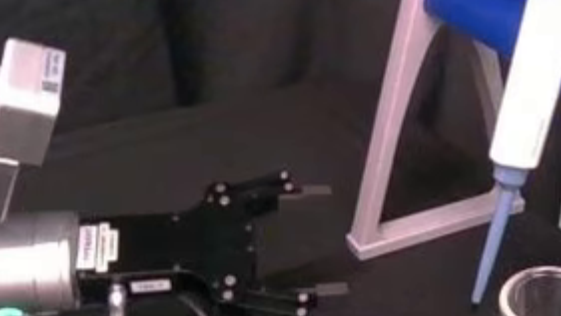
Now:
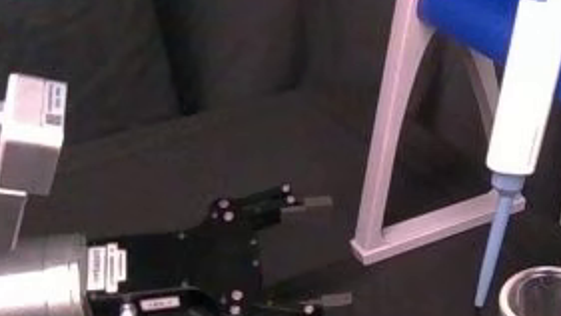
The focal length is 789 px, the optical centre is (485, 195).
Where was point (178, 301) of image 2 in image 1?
[169, 284]
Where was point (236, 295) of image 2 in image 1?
[229, 279]
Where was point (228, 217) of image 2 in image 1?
[224, 201]
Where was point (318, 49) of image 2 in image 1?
[320, 44]
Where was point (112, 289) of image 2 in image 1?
[102, 268]
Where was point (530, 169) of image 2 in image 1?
[534, 162]
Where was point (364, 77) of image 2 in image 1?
[365, 75]
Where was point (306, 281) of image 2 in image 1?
[301, 272]
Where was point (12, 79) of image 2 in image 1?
[9, 43]
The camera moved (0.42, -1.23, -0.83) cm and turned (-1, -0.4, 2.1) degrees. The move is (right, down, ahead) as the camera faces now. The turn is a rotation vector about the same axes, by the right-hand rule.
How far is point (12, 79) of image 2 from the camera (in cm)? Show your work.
In image 1: (9, 43)
Lens distortion: too large to triangulate
Estimated depth ~ 35.0 cm
